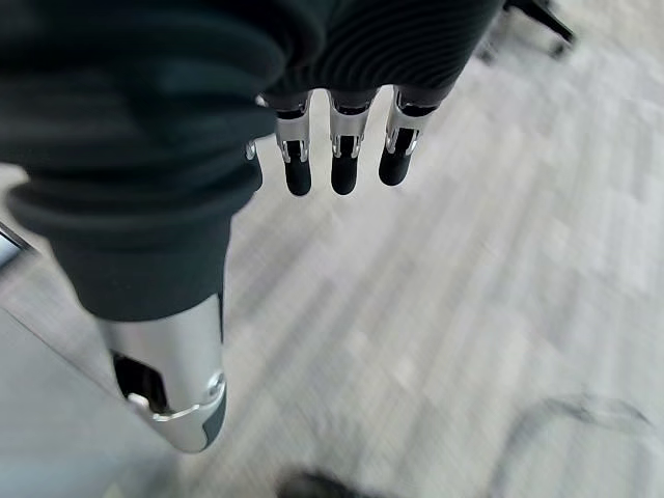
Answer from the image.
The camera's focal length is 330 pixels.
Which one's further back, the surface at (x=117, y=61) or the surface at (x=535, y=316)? surface at (x=535, y=316)
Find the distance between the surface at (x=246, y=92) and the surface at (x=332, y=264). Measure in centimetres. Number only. 62.3
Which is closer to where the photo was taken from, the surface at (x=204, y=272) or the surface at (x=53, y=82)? surface at (x=53, y=82)
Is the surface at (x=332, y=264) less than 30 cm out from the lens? no
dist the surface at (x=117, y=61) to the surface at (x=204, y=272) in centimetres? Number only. 3.5
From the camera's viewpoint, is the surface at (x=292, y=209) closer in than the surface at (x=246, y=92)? no
